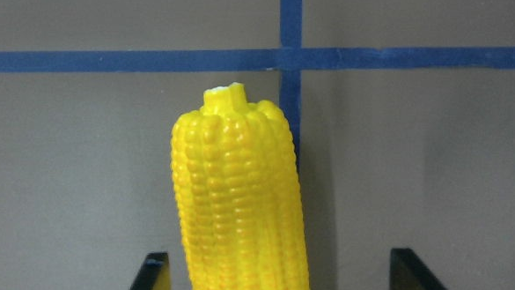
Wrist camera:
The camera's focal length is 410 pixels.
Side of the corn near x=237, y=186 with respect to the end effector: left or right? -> left
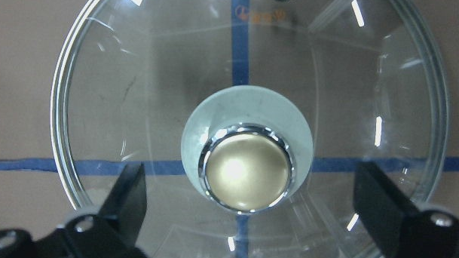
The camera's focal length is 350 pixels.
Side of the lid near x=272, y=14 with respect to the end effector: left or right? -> right
